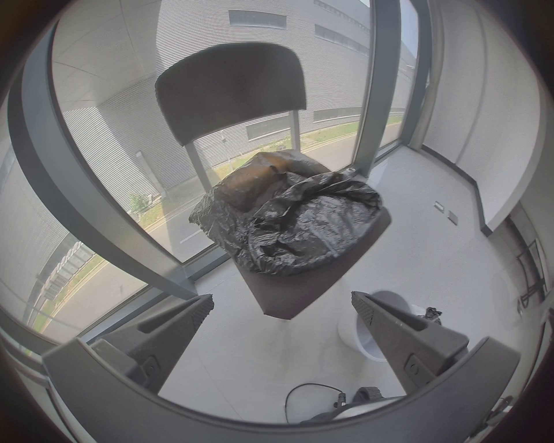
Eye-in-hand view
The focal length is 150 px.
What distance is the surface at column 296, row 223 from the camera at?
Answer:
The camera is 0.310 meters from the surface at column 296, row 223.
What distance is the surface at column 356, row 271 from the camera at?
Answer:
The camera is 0.682 meters from the surface at column 356, row 271.
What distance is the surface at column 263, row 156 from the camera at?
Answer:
The camera is 0.343 meters from the surface at column 263, row 156.
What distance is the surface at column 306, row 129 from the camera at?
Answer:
The camera is 0.671 meters from the surface at column 306, row 129.
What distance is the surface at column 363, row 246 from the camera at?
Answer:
The camera is 0.284 meters from the surface at column 363, row 246.
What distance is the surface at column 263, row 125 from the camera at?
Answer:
The camera is 0.503 meters from the surface at column 263, row 125.
